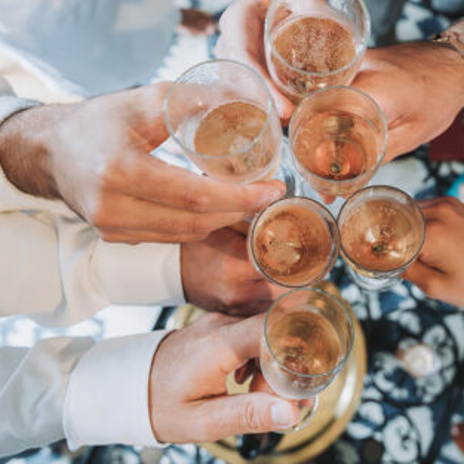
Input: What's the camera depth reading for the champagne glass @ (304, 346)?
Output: 463 mm
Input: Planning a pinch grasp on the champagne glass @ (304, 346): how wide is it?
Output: 63 mm
